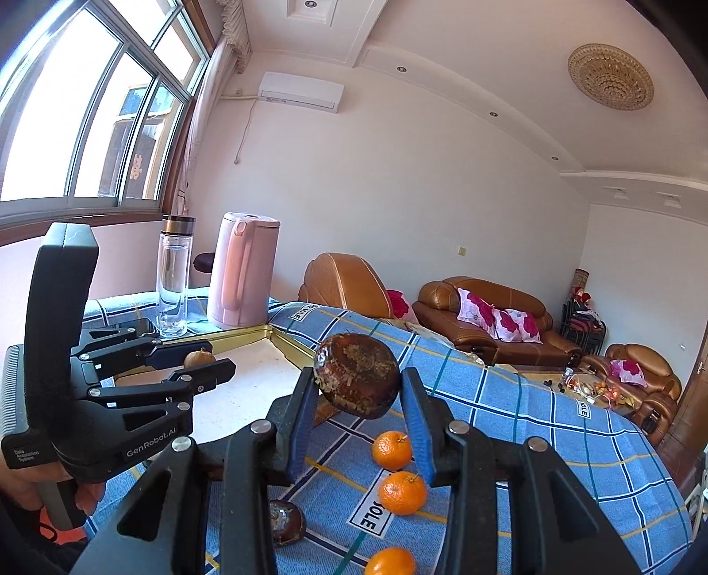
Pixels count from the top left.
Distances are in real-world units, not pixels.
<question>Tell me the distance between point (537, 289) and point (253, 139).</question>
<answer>The distance of point (537, 289) from point (253, 139) is about 12.9 feet.</answer>
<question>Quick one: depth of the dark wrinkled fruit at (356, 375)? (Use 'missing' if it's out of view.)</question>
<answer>Seen from the camera, the dark wrinkled fruit at (356, 375) lies at a depth of 0.3 feet.</answer>
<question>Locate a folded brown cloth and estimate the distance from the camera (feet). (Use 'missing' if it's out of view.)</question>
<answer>missing</answer>
